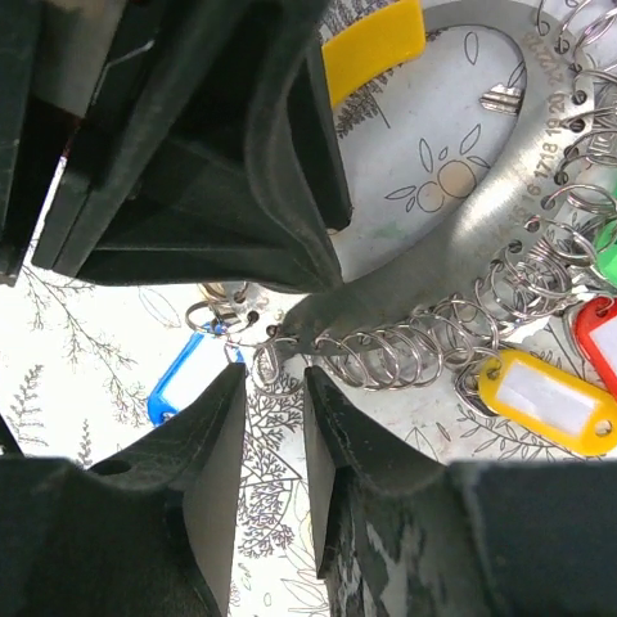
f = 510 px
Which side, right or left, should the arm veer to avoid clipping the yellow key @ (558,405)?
left
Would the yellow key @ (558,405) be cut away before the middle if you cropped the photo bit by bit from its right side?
yes
